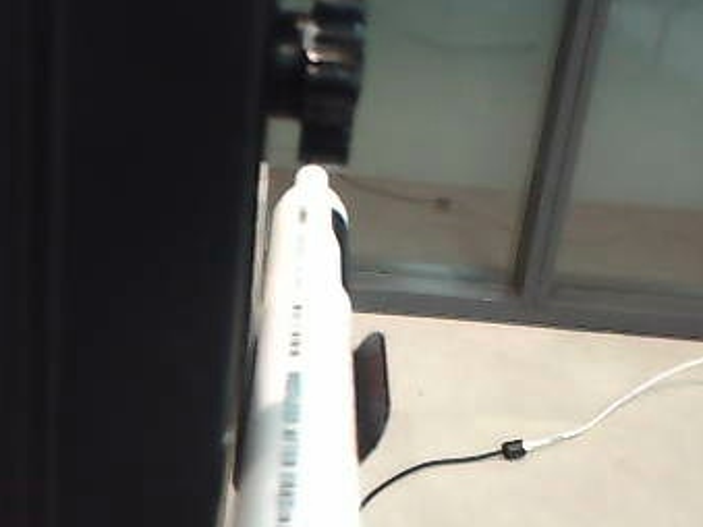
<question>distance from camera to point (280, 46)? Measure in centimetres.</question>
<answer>approximately 10.2 centimetres</answer>
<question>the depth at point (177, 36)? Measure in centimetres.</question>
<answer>approximately 9.1 centimetres</answer>
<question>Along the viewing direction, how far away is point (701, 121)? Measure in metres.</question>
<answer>approximately 1.644 metres</answer>
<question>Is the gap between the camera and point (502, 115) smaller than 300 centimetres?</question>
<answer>yes</answer>
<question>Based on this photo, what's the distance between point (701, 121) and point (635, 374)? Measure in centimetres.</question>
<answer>approximately 49.1 centimetres</answer>
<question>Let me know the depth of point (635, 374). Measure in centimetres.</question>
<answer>approximately 178.7 centimetres</answer>
